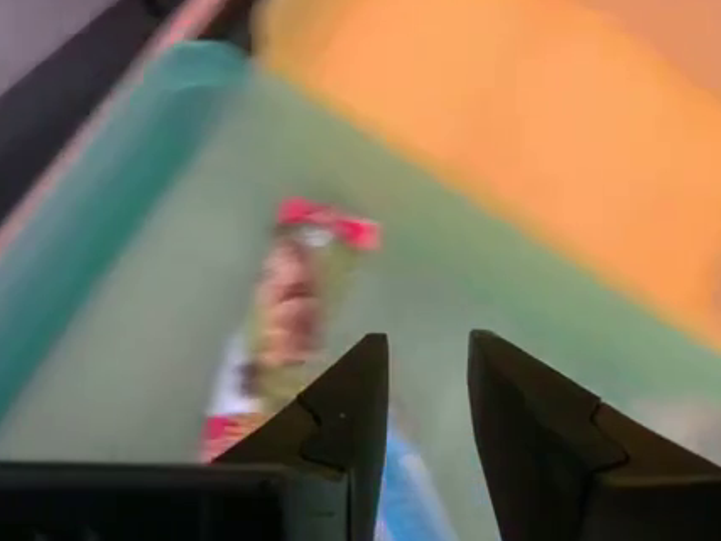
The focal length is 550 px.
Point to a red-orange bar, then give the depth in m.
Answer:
(282,318), 0.196 m

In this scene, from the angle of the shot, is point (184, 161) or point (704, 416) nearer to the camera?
point (184, 161)

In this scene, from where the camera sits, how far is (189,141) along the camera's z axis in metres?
0.218

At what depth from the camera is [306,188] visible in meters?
0.229

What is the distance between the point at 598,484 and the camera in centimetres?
5.6

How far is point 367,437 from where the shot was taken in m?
0.067

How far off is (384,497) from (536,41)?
234mm

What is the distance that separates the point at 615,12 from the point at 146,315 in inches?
11.15

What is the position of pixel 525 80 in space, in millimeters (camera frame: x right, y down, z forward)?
(84, -97, 275)

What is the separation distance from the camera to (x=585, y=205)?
26.8cm

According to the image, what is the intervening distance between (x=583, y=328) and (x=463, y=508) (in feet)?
0.319

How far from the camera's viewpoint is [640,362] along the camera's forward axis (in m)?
0.255

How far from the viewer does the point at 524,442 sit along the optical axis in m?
0.075

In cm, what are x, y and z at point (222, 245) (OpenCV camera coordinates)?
(-5.5, -1.0, 22.0)

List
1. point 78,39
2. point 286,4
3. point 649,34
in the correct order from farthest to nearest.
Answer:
point 649,34, point 78,39, point 286,4

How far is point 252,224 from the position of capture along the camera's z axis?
0.737 ft

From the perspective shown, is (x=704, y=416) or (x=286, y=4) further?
(x=704, y=416)

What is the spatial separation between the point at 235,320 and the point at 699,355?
223 millimetres
